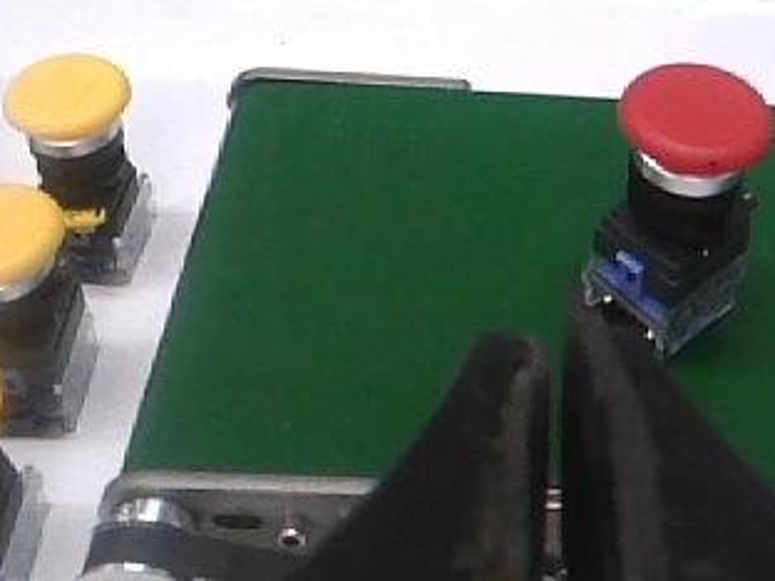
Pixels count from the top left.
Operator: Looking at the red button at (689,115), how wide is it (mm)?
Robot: For the red button at (689,115), the width is 38 millimetres.
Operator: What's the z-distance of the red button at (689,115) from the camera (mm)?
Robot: The camera is separated from the red button at (689,115) by 294 millimetres.
